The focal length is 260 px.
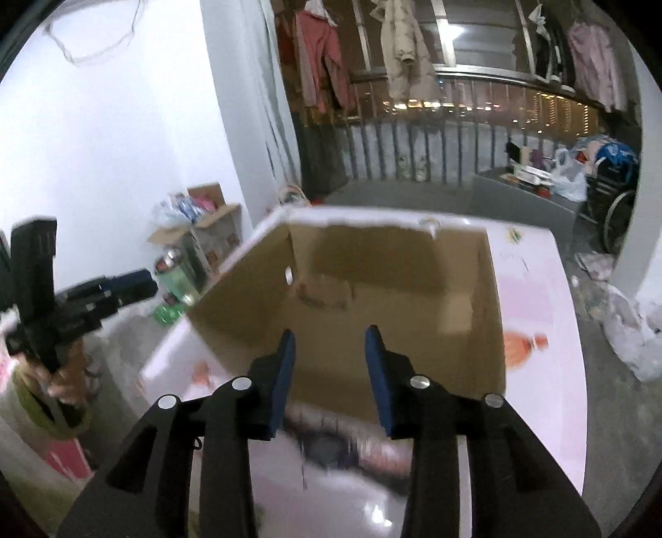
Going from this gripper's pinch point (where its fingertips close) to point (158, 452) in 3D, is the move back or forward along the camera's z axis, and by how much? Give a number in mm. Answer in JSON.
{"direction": "back", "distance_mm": 84}

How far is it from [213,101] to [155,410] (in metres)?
1.402

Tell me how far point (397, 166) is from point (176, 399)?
2.439 meters

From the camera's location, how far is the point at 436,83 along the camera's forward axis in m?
1.264

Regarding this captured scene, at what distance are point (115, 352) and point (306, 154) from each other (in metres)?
2.210

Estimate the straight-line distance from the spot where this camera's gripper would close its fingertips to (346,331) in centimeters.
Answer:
21.0

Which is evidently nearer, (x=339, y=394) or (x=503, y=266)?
(x=339, y=394)

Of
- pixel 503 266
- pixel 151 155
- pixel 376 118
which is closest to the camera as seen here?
pixel 503 266

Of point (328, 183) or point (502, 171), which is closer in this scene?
point (502, 171)

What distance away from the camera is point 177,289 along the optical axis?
1192 millimetres

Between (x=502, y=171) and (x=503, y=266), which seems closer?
(x=503, y=266)

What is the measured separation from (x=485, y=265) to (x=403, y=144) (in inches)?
85.52

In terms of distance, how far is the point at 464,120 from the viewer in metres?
1.620

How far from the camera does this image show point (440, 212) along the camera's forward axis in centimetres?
162.2

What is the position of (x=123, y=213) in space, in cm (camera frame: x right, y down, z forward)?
(-119.6, -35.3, 110.4)

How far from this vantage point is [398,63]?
3.682 ft

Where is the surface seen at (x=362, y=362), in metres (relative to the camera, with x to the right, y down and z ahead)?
(0.042, 0.107, 0.290)

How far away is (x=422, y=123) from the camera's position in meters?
1.821

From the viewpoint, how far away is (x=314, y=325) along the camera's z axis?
0.354 meters

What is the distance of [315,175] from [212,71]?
141.4cm

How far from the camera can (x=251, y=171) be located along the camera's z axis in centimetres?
130.2

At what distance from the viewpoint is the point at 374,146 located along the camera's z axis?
7.094 feet

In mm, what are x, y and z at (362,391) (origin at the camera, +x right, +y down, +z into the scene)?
(39, 131, 260)

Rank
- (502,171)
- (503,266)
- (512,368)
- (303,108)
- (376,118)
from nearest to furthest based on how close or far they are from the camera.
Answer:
1. (512,368)
2. (503,266)
3. (502,171)
4. (303,108)
5. (376,118)

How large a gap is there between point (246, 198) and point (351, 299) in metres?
1.156

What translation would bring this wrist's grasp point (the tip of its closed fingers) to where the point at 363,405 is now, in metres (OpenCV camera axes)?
(0.038, 0.105, 0.117)

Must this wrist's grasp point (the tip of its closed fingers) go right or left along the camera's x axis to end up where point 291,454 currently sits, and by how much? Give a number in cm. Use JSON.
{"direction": "left", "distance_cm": 3.8}
